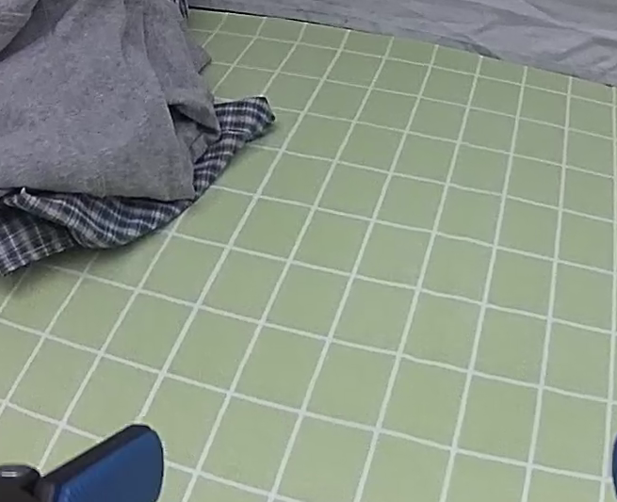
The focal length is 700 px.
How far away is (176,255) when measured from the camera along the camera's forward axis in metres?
0.391

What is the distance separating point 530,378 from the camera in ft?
1.069

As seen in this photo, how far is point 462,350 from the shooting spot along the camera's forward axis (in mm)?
340

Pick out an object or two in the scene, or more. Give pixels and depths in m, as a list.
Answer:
- grey T-shirt (3, 103): 0.363 m
- mat (521, 310): 0.357 m

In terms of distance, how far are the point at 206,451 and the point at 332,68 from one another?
32.9 cm

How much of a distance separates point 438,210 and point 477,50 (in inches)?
7.99

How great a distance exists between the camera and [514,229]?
1.315 feet

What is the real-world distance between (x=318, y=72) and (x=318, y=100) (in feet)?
0.132

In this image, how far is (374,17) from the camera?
573 millimetres

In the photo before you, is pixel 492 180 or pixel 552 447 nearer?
pixel 552 447

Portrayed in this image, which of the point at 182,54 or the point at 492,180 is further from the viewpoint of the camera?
the point at 182,54

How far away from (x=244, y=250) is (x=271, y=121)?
0.374 ft

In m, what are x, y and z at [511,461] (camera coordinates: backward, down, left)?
(-0.294, 0.094, -0.088)

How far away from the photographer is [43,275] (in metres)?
0.383

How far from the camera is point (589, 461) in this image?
0.290 m

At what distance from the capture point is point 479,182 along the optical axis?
0.433 m

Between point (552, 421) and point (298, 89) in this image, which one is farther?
point (298, 89)

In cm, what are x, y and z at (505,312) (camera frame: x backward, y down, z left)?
(-35.7, 3.2, -10.2)
